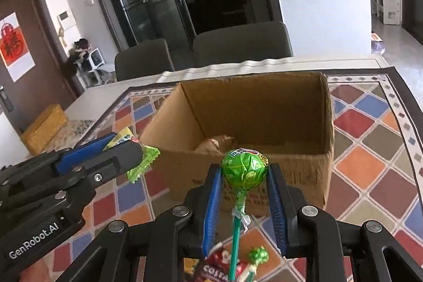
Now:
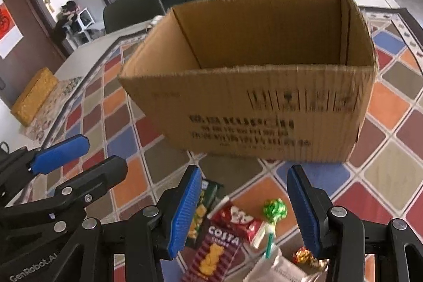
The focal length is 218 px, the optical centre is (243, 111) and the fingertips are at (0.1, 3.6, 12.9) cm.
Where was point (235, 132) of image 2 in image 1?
[228, 194]
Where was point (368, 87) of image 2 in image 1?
[324, 168]
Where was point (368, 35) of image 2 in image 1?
[331, 122]
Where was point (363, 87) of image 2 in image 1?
[320, 168]
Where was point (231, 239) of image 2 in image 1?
[221, 276]
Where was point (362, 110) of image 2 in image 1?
[323, 182]
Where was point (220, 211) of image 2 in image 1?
[213, 254]
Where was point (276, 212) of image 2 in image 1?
[259, 256]
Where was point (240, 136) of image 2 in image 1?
[232, 196]
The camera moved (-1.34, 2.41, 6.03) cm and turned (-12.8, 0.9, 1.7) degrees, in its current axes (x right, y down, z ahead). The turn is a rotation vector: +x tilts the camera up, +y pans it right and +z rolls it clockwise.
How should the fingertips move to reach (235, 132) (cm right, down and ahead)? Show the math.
In image 1: (228, 194)
Lens distortion: too large to triangulate
Depth ≈ 21.6 cm
Right of the camera = (x - centre x) * depth / focal length = (235 - 243) * 21.6 / 218 = -0.8 cm
Down from the camera = (y - centre y) * depth / focal length = (132 - 111) * 21.6 / 218 = 2.1 cm
Offset = (right, down, depth) - fingertips = (-0.8, 2.1, 21.6) - (0.1, 3.6, 12.9) = (-0.9, -1.5, 8.7) cm
Between the fingers? no
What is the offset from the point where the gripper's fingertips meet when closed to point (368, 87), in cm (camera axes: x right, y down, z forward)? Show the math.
In image 1: (324, 168)
Lens distortion: too large to triangulate
Depth ≈ 12.9 cm
Right of the camera ≈ 8.4 cm
Down from the camera ≈ -1.6 cm
Offset = (right, down, depth) - fingertips = (8.4, -1.6, 12.9) - (0.1, 3.6, 12.9) = (8.3, -5.2, 0.0) cm
Between the fingers? no
